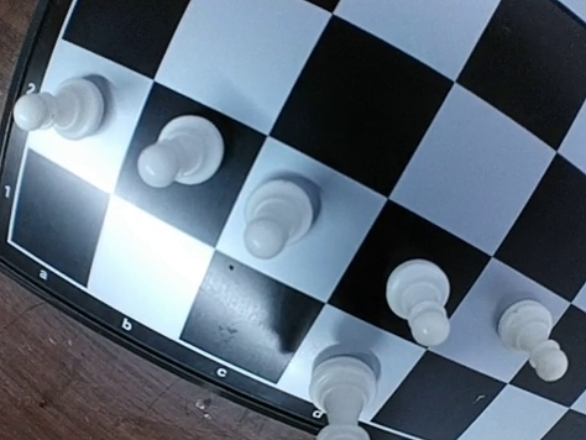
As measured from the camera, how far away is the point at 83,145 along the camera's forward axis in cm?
10.1

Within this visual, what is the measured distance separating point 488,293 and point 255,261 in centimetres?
6.2

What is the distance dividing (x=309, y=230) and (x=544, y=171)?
0.060 m

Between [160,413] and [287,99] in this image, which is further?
[160,413]

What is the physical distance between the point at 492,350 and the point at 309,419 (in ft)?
0.195

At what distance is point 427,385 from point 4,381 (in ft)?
0.607

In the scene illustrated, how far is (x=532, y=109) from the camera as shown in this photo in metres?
0.086

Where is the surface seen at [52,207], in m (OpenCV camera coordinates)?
(-0.069, -0.004, 0.108)

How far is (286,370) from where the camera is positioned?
0.114 metres

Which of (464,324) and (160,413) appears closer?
(464,324)

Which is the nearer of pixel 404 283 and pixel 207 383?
pixel 404 283

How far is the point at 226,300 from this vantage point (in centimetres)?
11.0

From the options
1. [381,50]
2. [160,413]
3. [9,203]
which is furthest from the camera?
[160,413]

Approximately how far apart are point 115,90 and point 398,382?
0.361 feet

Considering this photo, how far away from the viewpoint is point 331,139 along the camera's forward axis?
0.094m

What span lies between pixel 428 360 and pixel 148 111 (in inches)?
3.90

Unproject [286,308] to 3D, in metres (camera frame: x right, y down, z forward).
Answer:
(-0.002, 0.023, 0.108)

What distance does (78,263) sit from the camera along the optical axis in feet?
0.368

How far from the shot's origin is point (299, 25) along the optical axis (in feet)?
0.287

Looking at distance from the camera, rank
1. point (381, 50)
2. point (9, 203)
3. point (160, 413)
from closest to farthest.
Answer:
point (381, 50) → point (9, 203) → point (160, 413)

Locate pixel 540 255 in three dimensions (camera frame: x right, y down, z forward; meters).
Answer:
(0.065, 0.009, 0.096)

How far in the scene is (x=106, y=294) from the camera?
11.4cm

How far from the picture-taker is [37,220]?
0.110 m
